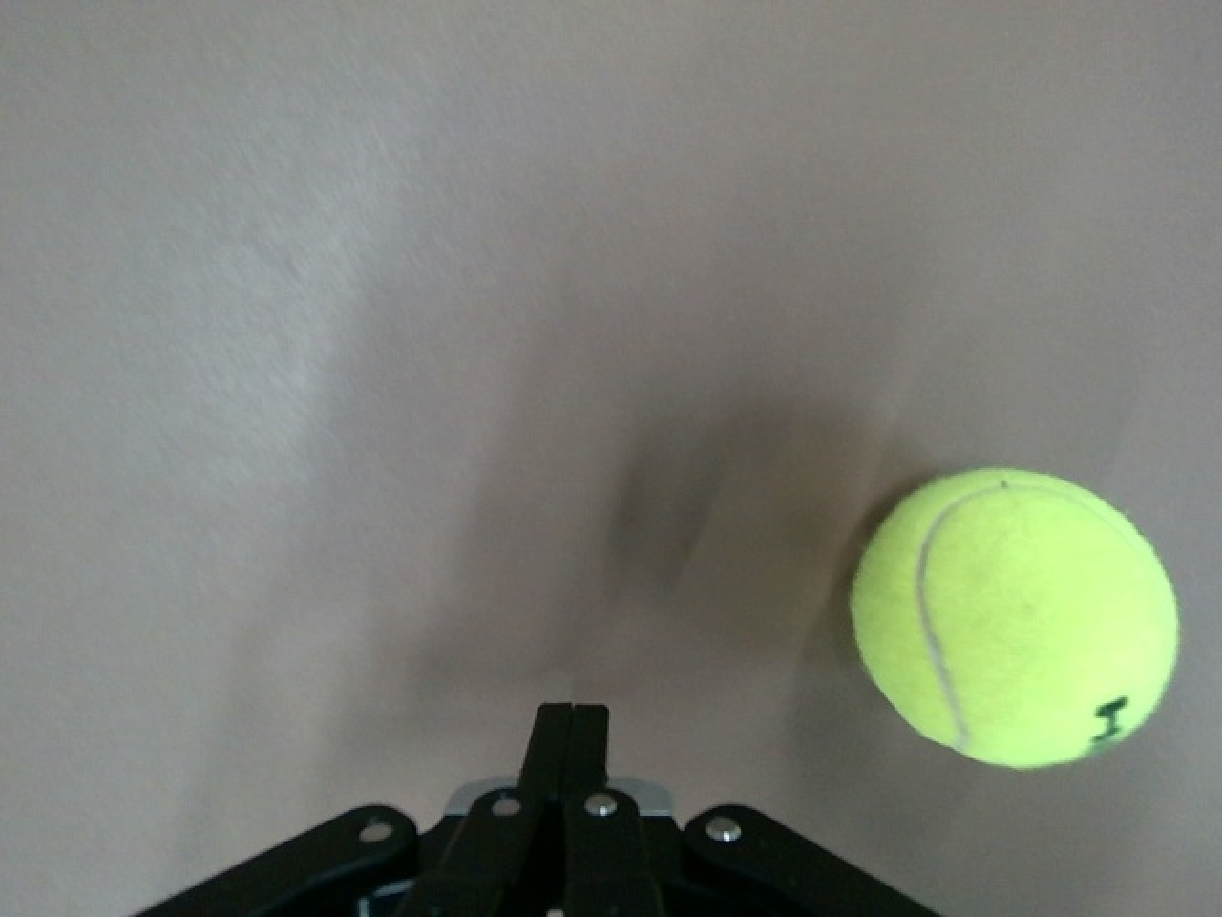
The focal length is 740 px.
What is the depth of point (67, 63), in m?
0.130
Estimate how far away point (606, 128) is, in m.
0.148
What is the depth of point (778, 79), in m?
0.152
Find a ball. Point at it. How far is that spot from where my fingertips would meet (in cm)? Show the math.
Where the fingertips would meet: pixel (570, 746), depth ~ 16.4 cm
Ball: pixel (1016, 621), depth ~ 13.7 cm
Ahead = object depth - fingertip depth = 13.7 - 16.4 = -2.7 cm
Right of the fingertips ~ 8.5 cm
Down from the fingertips ~ -3.3 cm
Distance = sqrt(ahead**2 + right**2 + down**2) = sqrt((-2.7)**2 + 8.5**2 + (-3.3)**2) = 9.5 cm
